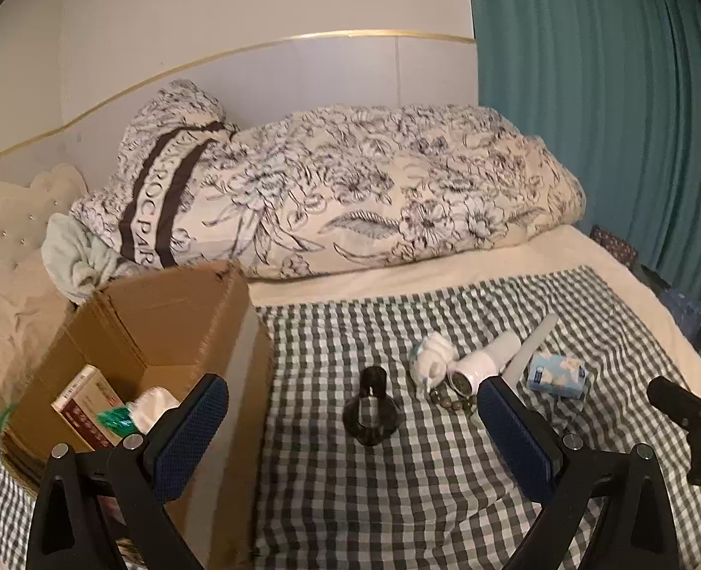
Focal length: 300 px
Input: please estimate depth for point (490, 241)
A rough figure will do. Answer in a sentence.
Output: The camera's distance to point (490, 241) comes out to 54 cm.
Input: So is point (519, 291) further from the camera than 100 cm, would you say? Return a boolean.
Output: false
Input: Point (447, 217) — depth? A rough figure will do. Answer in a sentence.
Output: Point (447, 217) sits 51 cm from the camera.
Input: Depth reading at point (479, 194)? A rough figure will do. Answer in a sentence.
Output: Measured from the camera, point (479, 194) is 53 cm away.
